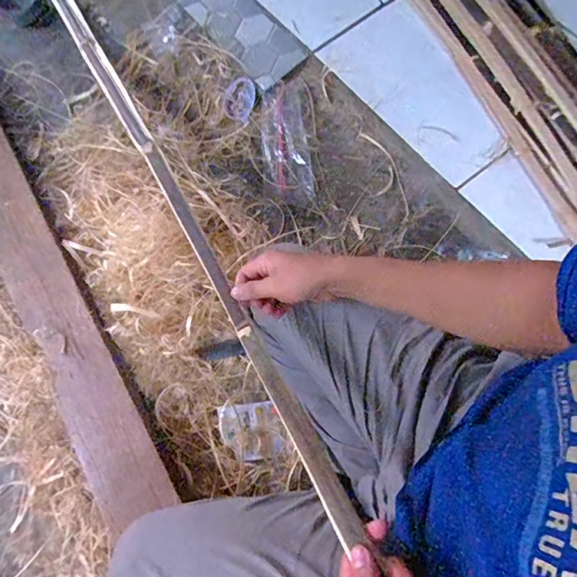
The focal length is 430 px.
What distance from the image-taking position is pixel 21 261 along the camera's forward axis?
72.8 cm

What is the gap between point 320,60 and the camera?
2.810ft

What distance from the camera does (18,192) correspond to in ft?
2.574

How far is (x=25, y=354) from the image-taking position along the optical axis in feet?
2.389

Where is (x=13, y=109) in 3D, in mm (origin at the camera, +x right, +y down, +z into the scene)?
(-579, -377, 915)

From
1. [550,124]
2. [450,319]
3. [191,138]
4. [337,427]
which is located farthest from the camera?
[191,138]

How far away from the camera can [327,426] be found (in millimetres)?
625

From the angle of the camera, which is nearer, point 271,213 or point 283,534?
point 283,534

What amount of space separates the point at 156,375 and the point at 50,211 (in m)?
0.398

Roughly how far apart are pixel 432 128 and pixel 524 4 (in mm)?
301

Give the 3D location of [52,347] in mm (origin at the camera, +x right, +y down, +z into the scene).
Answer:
(-373, 93, 686)

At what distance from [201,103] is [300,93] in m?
0.202

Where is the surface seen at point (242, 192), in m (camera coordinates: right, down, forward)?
(-0.086, -0.180, 0.821)

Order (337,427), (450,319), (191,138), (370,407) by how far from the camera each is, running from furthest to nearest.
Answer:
(191,138), (337,427), (370,407), (450,319)

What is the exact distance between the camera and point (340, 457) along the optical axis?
0.622 metres

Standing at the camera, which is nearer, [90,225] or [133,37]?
[90,225]

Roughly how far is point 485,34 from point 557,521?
80.6 cm

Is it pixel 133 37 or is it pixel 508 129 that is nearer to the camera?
pixel 508 129

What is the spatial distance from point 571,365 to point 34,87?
1.079m

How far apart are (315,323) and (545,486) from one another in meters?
0.312

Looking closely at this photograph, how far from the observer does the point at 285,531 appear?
470mm

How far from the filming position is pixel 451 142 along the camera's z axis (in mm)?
771

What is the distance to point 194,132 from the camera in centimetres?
87.1
